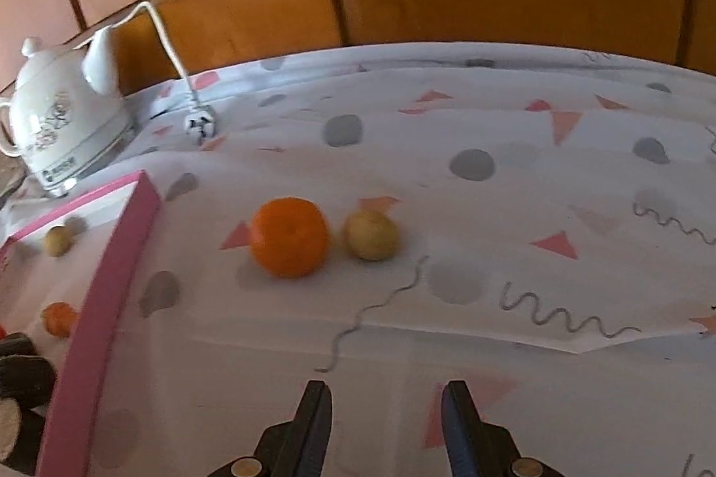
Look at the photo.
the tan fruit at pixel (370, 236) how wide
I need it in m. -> Just about 0.027 meters.
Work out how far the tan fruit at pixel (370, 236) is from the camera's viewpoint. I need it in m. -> Somewhere near 0.197 meters.
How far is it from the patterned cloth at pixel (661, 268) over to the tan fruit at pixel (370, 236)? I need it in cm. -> approx 15.8 centimeters
